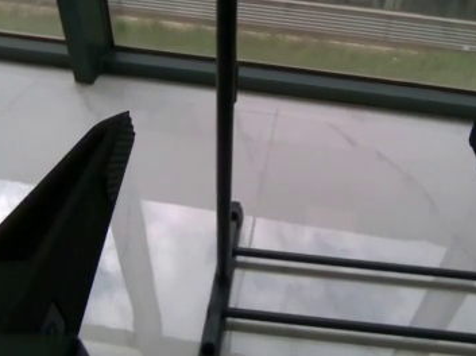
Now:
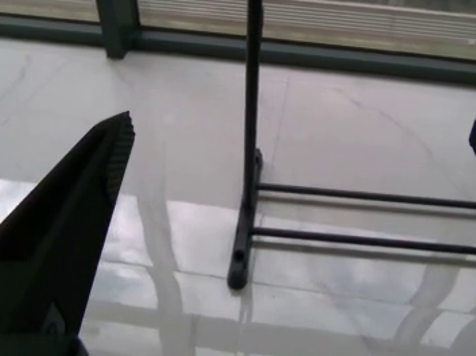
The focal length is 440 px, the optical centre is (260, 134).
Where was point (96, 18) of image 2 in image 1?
[61, 35]
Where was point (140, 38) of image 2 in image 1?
[114, 60]
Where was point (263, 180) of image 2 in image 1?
[242, 242]
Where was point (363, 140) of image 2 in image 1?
[358, 189]
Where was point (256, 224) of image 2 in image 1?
[232, 303]
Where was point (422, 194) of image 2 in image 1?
[425, 260]
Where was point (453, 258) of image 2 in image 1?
[461, 346]
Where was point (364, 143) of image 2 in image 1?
[359, 193]
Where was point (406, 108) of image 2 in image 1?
[407, 148]
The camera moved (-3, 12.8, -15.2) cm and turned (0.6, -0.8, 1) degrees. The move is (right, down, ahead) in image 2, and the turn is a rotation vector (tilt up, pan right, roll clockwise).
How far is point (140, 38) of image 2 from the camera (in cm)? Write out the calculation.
Match in image 1: (114, 60)
Lens distortion: small
Corrected for the turn = (114, 60) rotated by (-0.6, 0.8, -1) degrees = (120, 68)
Shift in y = 68 - 38 = 30 px
Pixels from centre = 68 - 134 = -66 px
Depth = (focal length * move down - pixels from centre * move ahead) / shift = (440 * 12.8 - (-66) * (-15.2)) / 30 = (5632 - 1003.2) / 30 = 4628.8 / 30 = 154.3 cm
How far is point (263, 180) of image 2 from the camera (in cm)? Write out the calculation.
Match in image 1: (242, 242)
Lens distortion: small
Corrected for the turn = (242, 242) rotated by (-0.6, 0.8, -1) degrees = (250, 247)
Shift in y = 247 - 180 = 67 px
Pixels from centre = 247 - 134 = 113 px
Depth = (focal length * move down - pixels from centre * move ahead) / shift = (440 * 12.8 - 113 * (-15.2)) / 67 = (5632 - (-1717.6)) / 67 = 7349.6 / 67 = 109.7 cm
